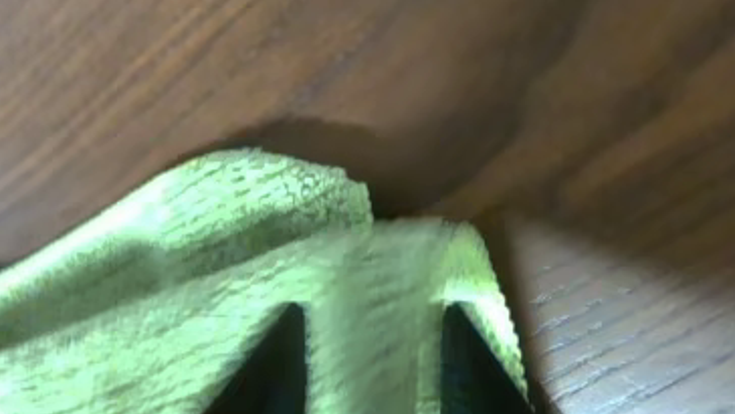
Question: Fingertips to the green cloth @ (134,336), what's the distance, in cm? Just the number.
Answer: 10

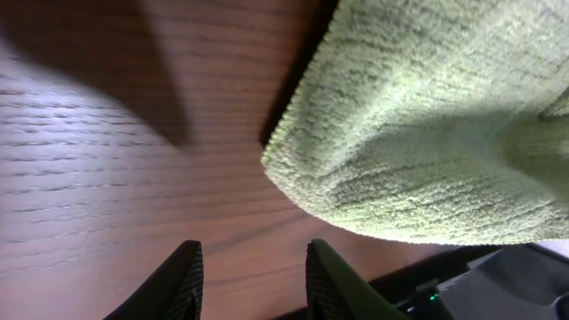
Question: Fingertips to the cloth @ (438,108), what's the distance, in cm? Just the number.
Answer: 10

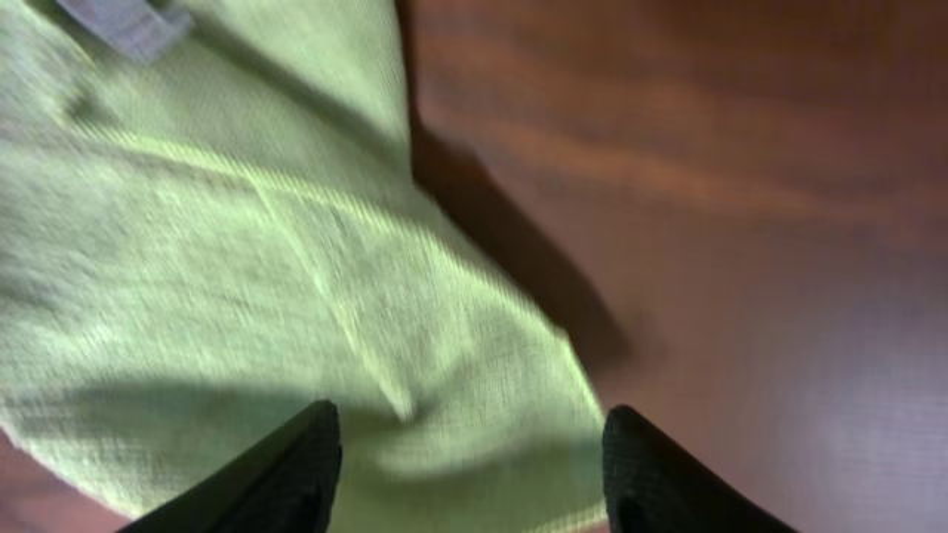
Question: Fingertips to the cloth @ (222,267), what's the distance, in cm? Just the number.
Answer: 16

